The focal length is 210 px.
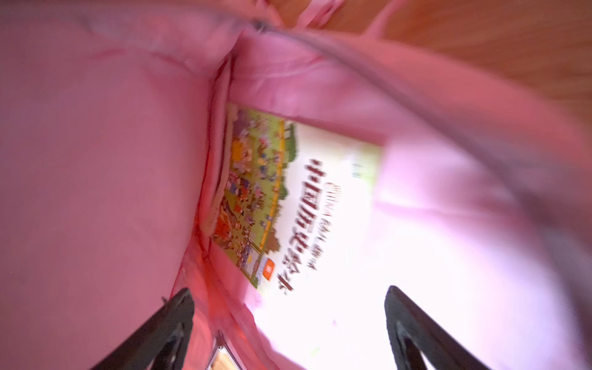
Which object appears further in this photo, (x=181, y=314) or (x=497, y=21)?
(x=497, y=21)

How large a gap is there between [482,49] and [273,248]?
22.7 cm

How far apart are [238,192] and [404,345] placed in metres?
0.207

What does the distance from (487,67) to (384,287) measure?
165mm

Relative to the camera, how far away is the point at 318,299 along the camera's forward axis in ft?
0.635

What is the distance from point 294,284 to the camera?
0.674 ft

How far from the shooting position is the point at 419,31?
0.167 meters

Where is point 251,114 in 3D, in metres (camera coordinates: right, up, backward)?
(-0.041, 0.066, -0.230)

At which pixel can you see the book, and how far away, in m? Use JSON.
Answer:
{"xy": [320, 198], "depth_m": 0.181}

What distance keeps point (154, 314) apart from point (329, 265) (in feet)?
0.462

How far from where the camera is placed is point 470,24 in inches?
5.79

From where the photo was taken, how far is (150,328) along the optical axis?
7.0 centimetres

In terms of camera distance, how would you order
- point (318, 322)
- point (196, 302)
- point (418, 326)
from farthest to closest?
point (196, 302), point (318, 322), point (418, 326)

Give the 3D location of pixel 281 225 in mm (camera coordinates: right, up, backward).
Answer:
(-7, -45, -212)

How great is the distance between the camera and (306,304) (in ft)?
0.657

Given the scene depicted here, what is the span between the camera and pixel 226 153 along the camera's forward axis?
267mm

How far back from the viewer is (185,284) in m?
0.248

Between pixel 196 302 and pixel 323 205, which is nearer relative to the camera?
pixel 323 205
